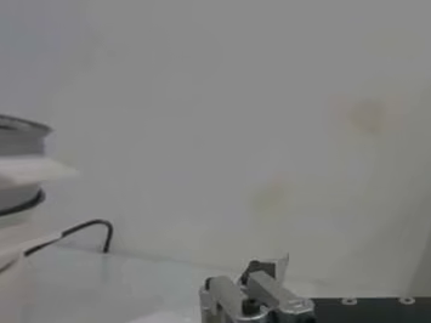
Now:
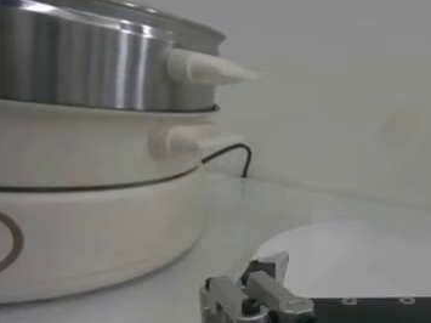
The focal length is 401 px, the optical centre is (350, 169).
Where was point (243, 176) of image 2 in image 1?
[104, 252]
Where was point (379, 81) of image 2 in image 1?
[248, 156]
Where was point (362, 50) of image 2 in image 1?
[231, 126]
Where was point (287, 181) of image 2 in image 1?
[152, 256]
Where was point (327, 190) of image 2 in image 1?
[195, 263]
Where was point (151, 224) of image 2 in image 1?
out of view
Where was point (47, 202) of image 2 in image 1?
out of view
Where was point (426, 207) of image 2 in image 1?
[297, 277]
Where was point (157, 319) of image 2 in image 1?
out of view
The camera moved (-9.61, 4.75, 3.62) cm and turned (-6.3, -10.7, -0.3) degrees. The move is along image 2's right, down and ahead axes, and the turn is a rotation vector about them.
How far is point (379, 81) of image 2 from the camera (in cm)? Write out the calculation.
Match in image 1: (248, 156)
Lens distortion: small
Without the rotation = (248, 156) rotated by (6.3, 10.7, 0.3) degrees = (325, 112)
Disparity in x = 325 - 379 = -54 px
Pixels from centre = 325 - 350 = -25 px
Depth = (focal length * move right - pixels from centre * move ahead) / disparity = (401 * (-9.61) - (-25) * 3.62) / (-54) = (-3853.61 - (-90.5)) / (-54) = -3763.11 / (-54) = 69.7 cm
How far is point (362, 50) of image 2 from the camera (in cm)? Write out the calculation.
Match in image 1: (231, 126)
Lens distortion: small
Without the rotation = (231, 126) rotated by (6.3, 10.7, 0.3) degrees = (308, 83)
Disparity in x = 308 - 362 = -54 px
Pixels from centre = 308 - 350 = -42 px
Depth = (focal length * move right - pixels from centre * move ahead) / disparity = (401 * (-9.61) - (-42) * 3.62) / (-54) = (-3853.61 - (-152.04)) / (-54) = -3701.57 / (-54) = 68.5 cm
